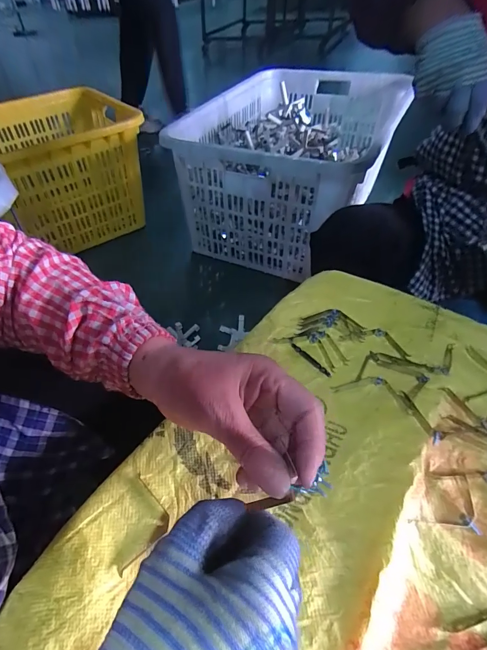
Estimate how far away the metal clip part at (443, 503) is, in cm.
30.5
